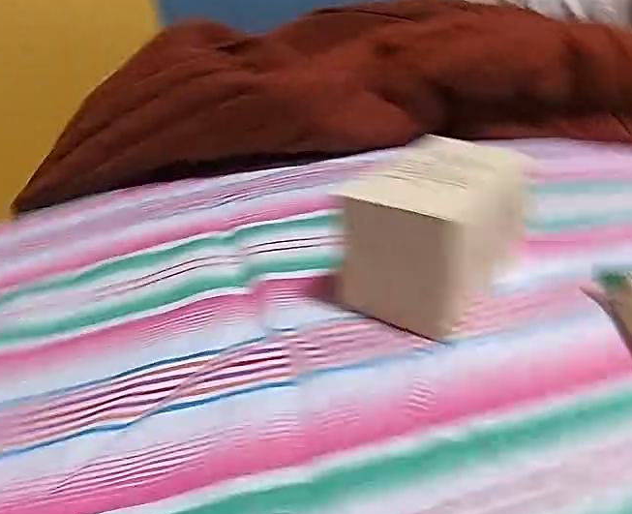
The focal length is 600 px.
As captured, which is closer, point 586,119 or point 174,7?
point 586,119

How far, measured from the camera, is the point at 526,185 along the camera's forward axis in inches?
10.41

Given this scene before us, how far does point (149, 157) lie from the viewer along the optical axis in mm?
402

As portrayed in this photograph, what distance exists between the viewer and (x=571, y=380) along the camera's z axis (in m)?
0.20

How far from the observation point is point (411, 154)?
0.26 m

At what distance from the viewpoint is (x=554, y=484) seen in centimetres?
15.4

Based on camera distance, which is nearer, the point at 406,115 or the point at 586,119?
the point at 406,115

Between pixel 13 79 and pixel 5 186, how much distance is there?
173mm

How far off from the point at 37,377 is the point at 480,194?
187 millimetres

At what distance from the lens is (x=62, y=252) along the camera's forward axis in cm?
32.3

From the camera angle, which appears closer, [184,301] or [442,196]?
[442,196]

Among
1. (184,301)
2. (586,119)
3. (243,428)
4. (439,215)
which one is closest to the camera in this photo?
(243,428)

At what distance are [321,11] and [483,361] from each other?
436mm

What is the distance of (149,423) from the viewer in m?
0.19

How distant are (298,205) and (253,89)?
0.292 feet

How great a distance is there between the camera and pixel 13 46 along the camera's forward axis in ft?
2.62

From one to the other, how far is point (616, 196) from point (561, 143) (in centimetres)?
11.0

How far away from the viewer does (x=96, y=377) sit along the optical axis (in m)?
0.21

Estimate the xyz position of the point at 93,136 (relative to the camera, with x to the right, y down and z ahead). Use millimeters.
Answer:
(-161, -100, 429)

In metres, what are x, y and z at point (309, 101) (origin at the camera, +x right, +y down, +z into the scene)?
(-0.001, -0.103, 0.384)

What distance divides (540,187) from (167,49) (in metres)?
0.27

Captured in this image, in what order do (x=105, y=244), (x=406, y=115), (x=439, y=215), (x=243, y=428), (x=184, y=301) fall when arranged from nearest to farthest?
(x=243, y=428), (x=439, y=215), (x=184, y=301), (x=105, y=244), (x=406, y=115)

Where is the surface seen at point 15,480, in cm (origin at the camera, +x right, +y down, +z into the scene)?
(-9.6, 6.8, 16.4)
